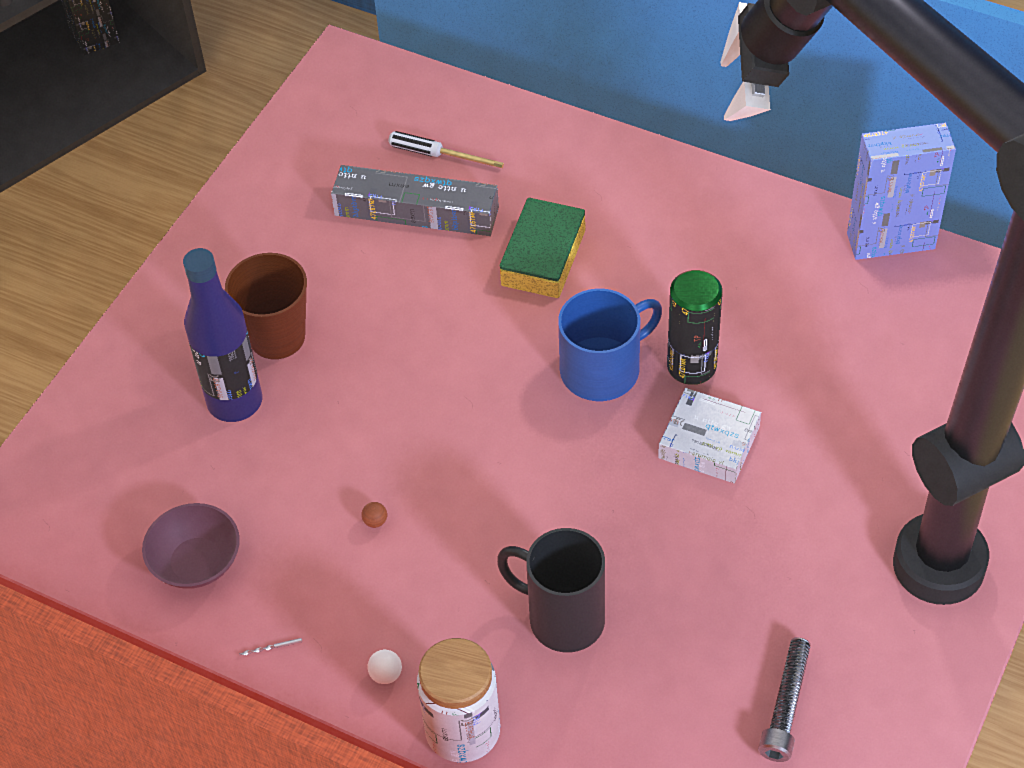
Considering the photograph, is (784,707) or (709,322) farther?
(709,322)

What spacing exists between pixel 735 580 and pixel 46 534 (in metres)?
0.697

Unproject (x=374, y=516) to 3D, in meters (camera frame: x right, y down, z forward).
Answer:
(-0.138, 0.133, 1.982)

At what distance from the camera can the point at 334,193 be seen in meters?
2.218

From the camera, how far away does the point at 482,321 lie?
2.152 m

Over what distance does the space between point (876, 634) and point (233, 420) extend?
69.8cm

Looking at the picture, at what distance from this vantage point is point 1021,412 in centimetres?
205.4

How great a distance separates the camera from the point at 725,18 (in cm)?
229.0

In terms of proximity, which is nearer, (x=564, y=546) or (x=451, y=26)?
(x=564, y=546)

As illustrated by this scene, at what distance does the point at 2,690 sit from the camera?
1.955m

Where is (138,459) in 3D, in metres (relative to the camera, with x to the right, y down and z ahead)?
(-0.389, 0.079, 2.062)

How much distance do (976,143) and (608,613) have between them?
0.737 metres

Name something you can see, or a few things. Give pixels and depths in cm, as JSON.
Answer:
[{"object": "mug", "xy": [602, 332], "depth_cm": 212.1}, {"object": "ball", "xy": [374, 514], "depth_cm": 198.2}]

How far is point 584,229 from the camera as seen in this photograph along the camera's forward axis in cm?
221.4

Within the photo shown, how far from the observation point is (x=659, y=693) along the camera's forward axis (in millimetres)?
1879

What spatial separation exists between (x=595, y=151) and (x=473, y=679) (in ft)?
2.512

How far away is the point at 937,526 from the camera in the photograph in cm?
185.2
